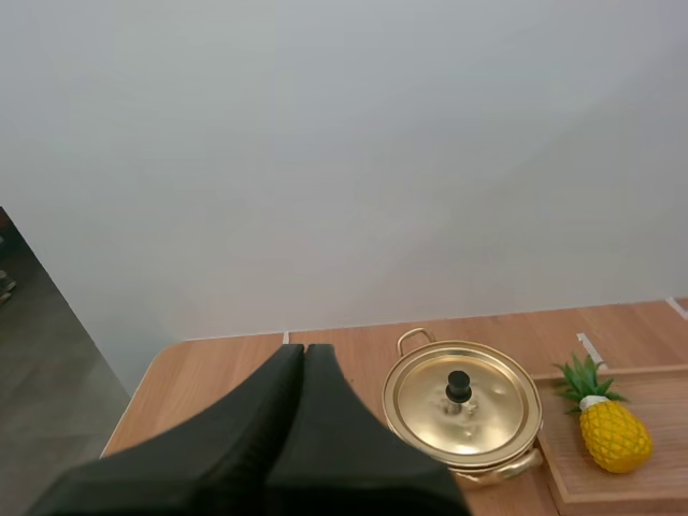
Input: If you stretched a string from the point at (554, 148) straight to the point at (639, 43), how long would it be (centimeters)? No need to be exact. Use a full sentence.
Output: In the real scene, the point at (554, 148) and the point at (639, 43) are separated by 14 centimeters, point to point.
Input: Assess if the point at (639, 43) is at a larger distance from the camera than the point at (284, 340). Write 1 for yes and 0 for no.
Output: 0
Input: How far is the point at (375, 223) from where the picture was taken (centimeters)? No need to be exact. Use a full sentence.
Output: The estimated depth of the point at (375, 223) from the camera is 59 centimeters.
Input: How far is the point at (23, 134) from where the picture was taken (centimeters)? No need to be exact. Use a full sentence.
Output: In camera coordinates, the point at (23, 134) has a depth of 51 centimeters.
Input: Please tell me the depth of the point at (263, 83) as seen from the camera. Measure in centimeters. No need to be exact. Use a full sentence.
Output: The camera depth at the point at (263, 83) is 49 centimeters.
